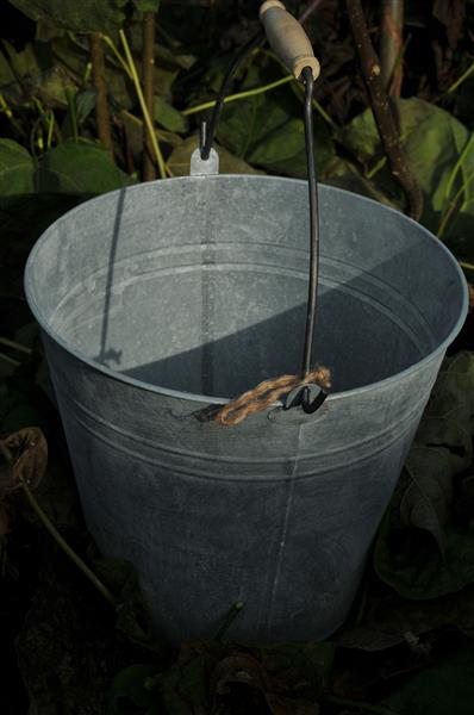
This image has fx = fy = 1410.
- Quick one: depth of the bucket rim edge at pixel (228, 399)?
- About 83.9 cm.
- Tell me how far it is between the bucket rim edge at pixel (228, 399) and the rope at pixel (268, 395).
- About 2.5 cm.
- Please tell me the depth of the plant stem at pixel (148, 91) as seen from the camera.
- About 129.2 cm.
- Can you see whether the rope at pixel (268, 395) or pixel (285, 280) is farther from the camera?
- Pixel (285, 280).
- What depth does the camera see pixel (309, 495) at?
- About 92.6 cm.
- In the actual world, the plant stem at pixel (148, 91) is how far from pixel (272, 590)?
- About 51.5 cm.
